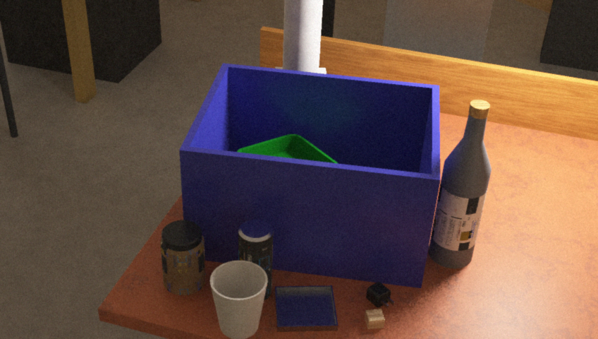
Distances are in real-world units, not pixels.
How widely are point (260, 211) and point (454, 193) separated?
0.31 meters

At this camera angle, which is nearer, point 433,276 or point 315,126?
point 433,276

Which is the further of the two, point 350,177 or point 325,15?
point 325,15

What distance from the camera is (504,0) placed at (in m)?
4.36

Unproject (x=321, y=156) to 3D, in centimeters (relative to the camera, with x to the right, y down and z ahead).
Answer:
(4.2, -2.4, 141.6)

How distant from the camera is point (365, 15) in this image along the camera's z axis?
4.11 m

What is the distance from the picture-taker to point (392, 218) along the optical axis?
119.8cm

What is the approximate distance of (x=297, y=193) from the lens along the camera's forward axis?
3.929 ft

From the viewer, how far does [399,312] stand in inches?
48.14

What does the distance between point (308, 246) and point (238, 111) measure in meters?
0.34

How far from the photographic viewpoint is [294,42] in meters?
1.50

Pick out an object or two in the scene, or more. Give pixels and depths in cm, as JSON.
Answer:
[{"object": "block", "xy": [374, 318], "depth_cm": 118.4}, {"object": "cup", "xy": [238, 286], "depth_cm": 118.5}]

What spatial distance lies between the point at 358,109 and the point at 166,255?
18.32 inches

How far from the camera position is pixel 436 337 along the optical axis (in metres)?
1.18

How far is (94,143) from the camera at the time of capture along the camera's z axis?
9.790 feet

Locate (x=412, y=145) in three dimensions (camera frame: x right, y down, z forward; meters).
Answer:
(0.216, -0.045, 1.455)

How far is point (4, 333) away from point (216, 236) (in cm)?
118.5

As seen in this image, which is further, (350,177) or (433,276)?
(433,276)
